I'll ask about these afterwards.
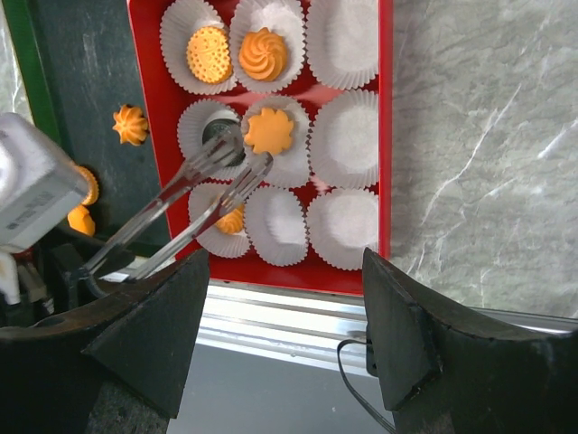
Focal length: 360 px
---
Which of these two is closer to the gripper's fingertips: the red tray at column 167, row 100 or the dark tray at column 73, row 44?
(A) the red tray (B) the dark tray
A

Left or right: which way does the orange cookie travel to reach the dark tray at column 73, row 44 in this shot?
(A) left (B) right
A

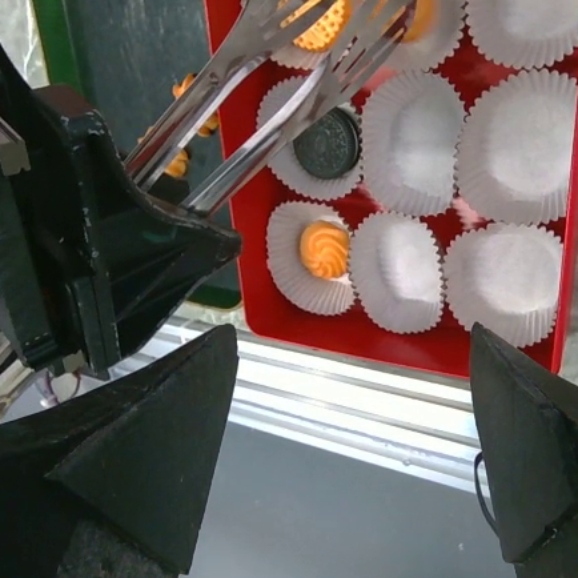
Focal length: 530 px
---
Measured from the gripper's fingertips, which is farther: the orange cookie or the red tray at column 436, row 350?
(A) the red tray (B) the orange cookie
B

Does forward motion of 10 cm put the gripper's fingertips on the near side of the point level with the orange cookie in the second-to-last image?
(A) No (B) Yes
B

